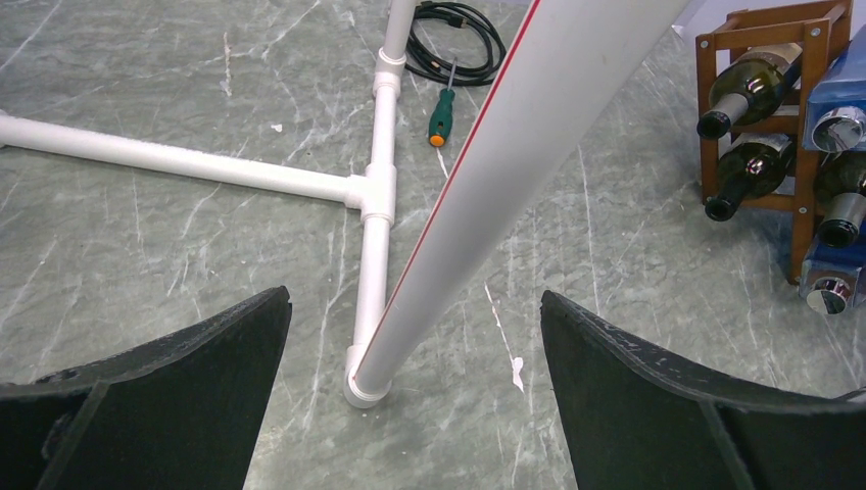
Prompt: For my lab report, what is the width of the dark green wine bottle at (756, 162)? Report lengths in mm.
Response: around 69 mm

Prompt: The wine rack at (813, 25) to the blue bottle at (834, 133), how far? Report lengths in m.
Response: around 0.131 m

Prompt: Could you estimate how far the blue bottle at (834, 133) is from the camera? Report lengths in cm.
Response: around 41.0 cm

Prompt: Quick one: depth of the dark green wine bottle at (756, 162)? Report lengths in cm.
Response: around 53.6 cm

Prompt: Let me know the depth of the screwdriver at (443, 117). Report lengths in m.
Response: around 0.528 m

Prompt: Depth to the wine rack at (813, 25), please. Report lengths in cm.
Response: around 45.2 cm

